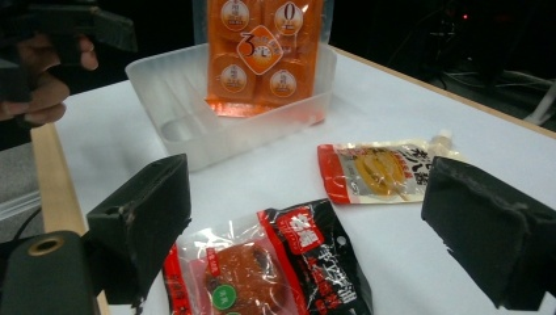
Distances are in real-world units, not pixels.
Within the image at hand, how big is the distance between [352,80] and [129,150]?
36.3 centimetres

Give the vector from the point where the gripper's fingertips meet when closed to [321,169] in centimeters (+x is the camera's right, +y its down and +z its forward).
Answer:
(3.9, 0.7, 19.7)

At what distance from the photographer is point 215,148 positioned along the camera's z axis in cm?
32.1

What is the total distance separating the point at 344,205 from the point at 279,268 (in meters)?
0.102

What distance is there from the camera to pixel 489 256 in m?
0.068

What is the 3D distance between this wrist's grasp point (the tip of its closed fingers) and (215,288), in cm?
14.0

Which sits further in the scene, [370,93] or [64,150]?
[370,93]

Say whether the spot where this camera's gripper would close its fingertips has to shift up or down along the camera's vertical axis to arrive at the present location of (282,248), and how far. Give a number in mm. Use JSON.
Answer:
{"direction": "down", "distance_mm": 69}

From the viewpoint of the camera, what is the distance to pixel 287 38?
0.362 metres

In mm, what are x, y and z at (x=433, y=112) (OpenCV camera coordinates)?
(225, -65, 409)

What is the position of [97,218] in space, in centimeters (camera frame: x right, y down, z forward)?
(-3.8, 1.3, 5.9)

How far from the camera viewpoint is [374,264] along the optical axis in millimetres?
240

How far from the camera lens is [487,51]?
1570 mm

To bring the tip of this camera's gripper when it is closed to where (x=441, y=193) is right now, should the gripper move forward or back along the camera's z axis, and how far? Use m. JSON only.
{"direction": "back", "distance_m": 0.030}

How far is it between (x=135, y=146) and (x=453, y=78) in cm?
188.4

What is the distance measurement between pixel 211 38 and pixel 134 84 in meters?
0.116

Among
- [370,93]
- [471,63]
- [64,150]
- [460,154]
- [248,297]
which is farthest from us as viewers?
[471,63]

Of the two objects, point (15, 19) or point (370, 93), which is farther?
point (370, 93)

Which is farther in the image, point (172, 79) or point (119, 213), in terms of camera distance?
point (172, 79)

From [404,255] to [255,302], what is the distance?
13.5 cm

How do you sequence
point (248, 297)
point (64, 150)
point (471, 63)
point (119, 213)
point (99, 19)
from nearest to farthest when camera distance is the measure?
point (119, 213)
point (248, 297)
point (99, 19)
point (64, 150)
point (471, 63)

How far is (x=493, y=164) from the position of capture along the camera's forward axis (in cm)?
32.5

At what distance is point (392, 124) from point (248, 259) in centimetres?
27.7

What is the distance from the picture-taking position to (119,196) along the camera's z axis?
6.7 centimetres

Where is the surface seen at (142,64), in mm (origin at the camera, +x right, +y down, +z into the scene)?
(-173, -118, 363)

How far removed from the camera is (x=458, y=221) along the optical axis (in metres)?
0.077

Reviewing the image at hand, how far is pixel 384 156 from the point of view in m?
0.315
